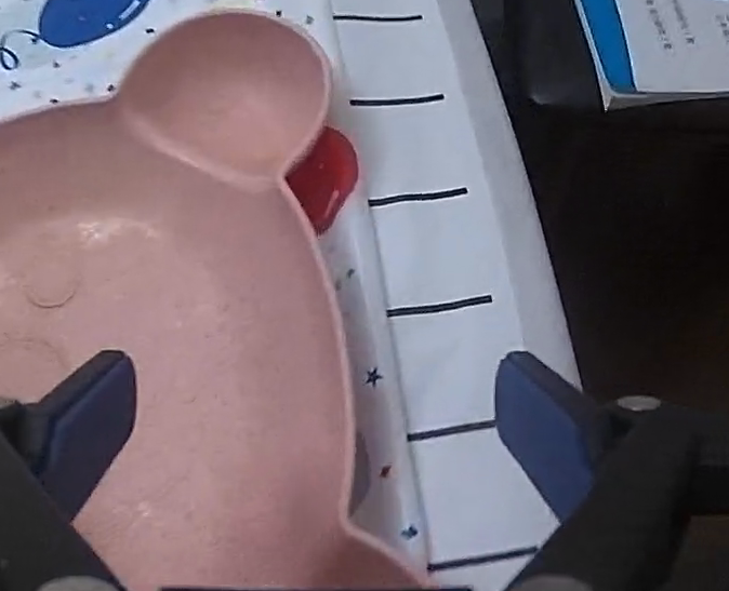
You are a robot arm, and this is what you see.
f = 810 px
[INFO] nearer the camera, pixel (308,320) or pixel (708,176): Pixel (308,320)
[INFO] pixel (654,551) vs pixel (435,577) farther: Pixel (435,577)
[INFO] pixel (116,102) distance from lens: 10 in
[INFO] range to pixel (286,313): 9 in
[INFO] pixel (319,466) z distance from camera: 8 in
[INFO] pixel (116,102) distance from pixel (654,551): 9 in
